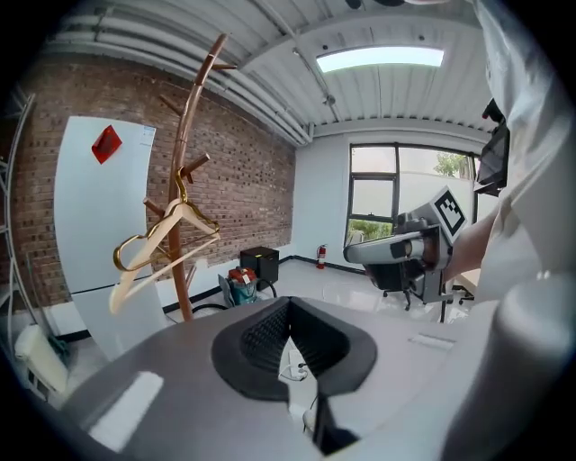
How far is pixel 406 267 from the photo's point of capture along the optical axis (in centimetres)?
15.6

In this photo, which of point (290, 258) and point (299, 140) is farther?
point (290, 258)

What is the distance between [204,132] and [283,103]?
144.0cm

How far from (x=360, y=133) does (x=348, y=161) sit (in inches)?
23.47

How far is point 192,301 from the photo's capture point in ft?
4.07

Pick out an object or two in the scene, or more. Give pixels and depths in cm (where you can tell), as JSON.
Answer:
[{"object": "stand", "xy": [180, 277], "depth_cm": 30.3}, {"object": "hanger", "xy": [159, 240]}]

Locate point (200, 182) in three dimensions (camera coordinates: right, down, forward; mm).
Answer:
(-941, -512, 1272)

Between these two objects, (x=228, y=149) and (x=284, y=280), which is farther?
(x=284, y=280)

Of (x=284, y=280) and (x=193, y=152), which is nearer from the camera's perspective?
(x=193, y=152)

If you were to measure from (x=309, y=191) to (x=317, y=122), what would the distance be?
56.07 inches

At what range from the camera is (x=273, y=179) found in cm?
227.7

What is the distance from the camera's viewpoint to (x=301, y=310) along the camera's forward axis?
9.3 cm

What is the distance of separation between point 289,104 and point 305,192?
1671 mm

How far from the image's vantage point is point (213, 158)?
1.34 meters

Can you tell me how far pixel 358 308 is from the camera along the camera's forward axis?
4.456 ft

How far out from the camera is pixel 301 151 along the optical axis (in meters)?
2.73

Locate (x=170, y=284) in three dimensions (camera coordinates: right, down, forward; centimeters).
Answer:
(-119.5, 55.6, 107.6)

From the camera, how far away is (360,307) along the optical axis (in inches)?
54.08
